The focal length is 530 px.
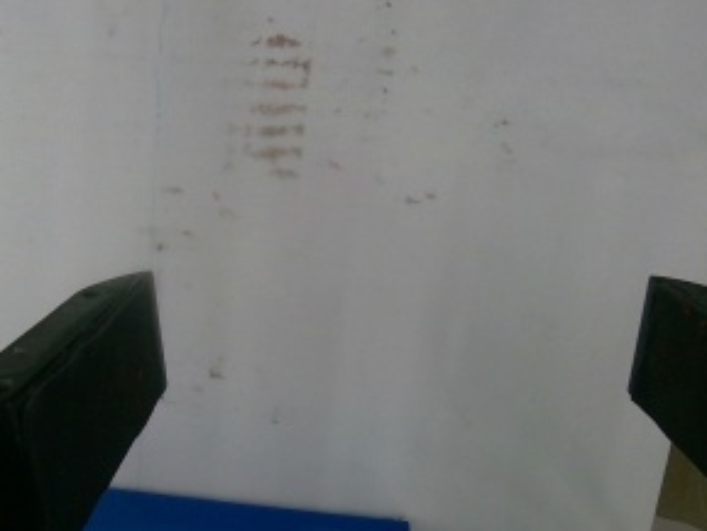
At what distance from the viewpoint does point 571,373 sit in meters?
0.313

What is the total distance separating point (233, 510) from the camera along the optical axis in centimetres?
31.4

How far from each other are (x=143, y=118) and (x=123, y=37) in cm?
4.5

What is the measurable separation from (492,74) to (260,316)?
0.190 m

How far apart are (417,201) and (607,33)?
140mm

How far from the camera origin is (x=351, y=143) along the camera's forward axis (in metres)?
0.298

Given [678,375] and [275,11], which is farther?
[275,11]

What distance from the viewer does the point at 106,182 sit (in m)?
0.298

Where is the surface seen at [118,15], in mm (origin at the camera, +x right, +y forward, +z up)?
(-131, 289, 139)

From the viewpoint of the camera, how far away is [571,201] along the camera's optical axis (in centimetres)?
30.3

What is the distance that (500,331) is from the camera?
31.0 cm

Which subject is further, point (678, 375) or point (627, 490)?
point (627, 490)

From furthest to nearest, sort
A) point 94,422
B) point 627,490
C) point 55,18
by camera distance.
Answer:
point 627,490 > point 55,18 > point 94,422

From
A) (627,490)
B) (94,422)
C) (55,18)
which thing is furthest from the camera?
(627,490)

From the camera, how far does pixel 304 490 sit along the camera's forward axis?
0.319 m

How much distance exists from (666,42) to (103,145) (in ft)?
1.049

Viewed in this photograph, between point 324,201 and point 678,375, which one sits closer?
point 678,375

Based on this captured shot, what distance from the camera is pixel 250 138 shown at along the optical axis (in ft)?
0.975

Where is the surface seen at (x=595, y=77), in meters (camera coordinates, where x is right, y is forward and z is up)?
(0.135, 0.297, 0.105)

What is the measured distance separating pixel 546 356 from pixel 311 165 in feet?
0.574

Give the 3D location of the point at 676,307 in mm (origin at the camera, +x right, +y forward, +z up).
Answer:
(52, 86, -7)

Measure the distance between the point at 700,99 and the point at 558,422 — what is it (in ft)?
0.659

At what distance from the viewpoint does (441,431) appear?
0.316 meters
